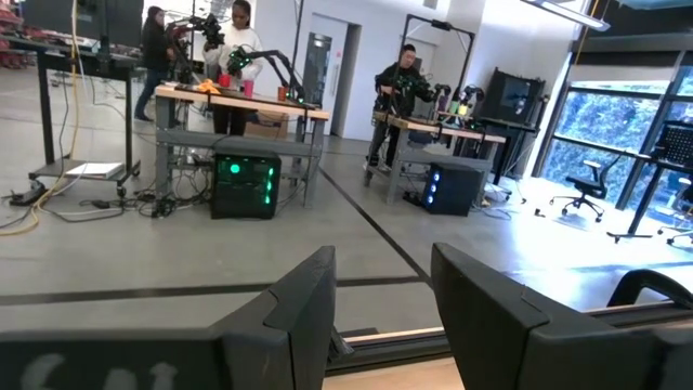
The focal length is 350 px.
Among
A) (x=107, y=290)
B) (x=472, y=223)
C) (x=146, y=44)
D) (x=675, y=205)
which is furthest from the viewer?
(x=675, y=205)

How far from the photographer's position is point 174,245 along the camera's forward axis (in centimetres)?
208.3

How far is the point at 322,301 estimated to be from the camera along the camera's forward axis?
0.261ft

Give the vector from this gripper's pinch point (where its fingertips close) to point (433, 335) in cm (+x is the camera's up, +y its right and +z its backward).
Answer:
(-12.9, 8.1, -27.0)

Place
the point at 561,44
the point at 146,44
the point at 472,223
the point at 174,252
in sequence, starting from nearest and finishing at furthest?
the point at 174,252
the point at 146,44
the point at 472,223
the point at 561,44

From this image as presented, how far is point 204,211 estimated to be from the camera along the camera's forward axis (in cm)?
258.9

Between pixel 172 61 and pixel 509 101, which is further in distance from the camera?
pixel 509 101

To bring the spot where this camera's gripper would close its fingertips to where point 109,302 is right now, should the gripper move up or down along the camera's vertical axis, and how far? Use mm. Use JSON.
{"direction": "down", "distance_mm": 444}

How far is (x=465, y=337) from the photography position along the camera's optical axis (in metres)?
0.082

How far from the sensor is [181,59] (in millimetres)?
2591

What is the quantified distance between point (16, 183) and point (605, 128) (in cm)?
619.2

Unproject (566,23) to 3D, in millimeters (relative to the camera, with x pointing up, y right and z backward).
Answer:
(2396, 2967, -4746)

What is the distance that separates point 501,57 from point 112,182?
4639 millimetres

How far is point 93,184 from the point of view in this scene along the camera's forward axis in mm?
2678

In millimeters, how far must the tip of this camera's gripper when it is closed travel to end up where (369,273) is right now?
2072

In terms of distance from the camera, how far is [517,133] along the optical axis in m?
3.987

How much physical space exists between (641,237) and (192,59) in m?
4.842

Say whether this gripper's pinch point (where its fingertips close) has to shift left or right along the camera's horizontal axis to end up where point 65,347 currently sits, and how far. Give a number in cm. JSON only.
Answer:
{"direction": "left", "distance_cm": 3.9}

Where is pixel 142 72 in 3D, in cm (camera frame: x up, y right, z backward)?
(93.3, -153.2, -256.5)

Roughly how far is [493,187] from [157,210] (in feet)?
12.077

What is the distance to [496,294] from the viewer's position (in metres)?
0.071

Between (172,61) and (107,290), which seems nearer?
(107,290)

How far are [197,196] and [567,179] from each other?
4.464 metres

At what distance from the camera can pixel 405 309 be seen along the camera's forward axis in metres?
1.842

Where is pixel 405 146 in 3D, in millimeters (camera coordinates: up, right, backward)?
(492, 529, -3341)

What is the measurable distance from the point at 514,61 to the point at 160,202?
458.0 centimetres
